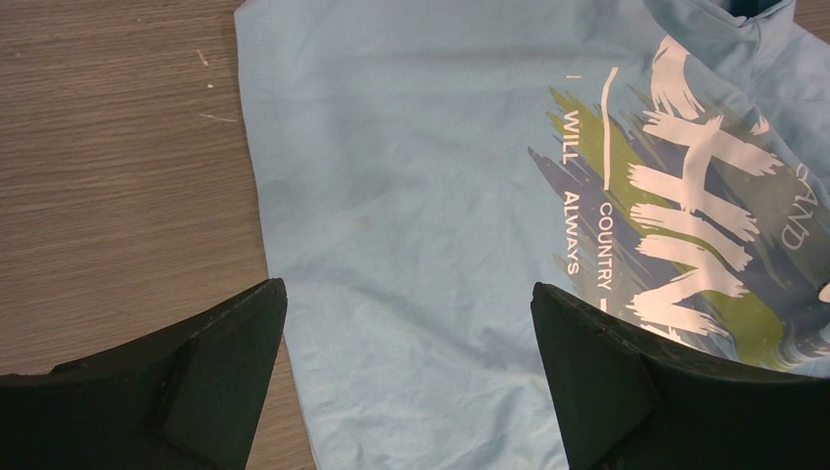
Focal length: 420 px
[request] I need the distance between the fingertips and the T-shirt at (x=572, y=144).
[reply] 0.239 m
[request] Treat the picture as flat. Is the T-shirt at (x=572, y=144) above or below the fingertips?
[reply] above
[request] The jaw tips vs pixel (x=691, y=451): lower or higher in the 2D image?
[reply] higher
